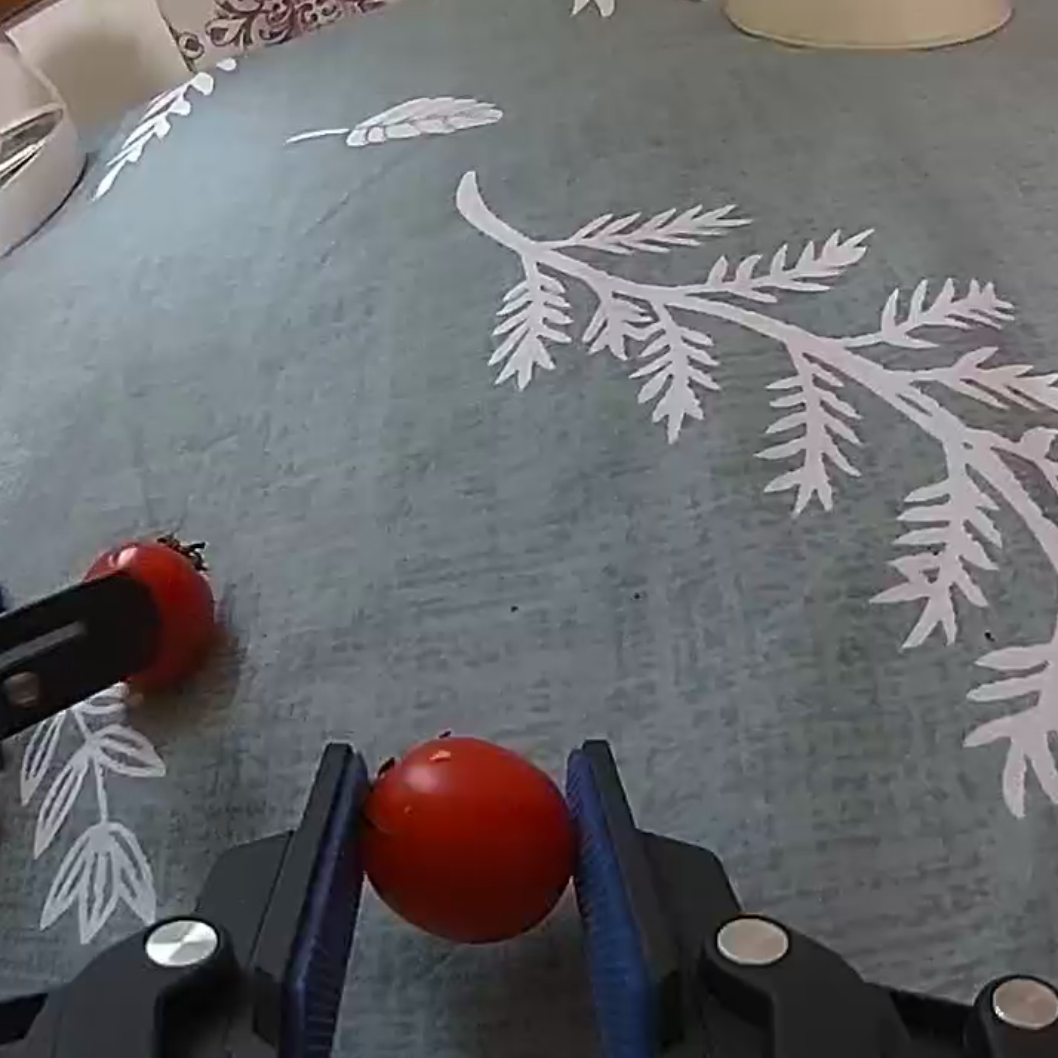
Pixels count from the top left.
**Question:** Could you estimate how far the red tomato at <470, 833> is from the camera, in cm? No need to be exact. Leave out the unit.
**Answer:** 11

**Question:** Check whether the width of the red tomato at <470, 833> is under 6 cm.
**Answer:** Yes.

